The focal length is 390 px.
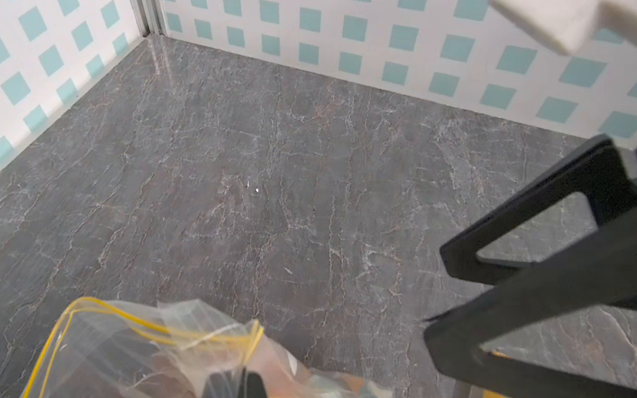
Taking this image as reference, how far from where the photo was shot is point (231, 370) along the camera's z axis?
89mm

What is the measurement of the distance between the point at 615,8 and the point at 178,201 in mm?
347

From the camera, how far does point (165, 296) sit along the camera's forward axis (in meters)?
0.322

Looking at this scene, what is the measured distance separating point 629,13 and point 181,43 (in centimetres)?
54.2

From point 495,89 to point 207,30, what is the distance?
0.404 m

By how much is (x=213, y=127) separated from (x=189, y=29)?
0.800 feet

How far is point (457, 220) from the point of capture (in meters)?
0.398

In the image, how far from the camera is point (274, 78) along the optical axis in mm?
505

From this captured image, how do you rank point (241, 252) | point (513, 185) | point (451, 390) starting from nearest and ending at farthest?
point (451, 390)
point (241, 252)
point (513, 185)

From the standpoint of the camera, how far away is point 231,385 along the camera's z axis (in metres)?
0.089

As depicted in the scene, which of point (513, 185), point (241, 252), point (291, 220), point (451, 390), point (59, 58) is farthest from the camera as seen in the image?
point (59, 58)

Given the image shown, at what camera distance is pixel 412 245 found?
1.238 ft

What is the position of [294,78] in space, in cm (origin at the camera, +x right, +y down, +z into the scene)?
(-3.4, -14.9, 50.7)

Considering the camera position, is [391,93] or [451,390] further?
[391,93]

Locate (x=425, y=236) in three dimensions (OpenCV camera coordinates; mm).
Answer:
(90, 30, 384)

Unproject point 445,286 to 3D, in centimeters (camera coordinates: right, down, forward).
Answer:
(9.9, 6.7, 35.8)

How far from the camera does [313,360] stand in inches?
12.16

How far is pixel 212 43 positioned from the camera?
23.56 inches

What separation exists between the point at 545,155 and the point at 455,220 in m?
0.131

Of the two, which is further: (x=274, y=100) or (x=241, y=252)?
(x=274, y=100)

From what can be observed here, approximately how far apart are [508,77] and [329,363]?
0.373 meters

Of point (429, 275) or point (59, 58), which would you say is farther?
point (59, 58)

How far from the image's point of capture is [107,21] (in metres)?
0.515
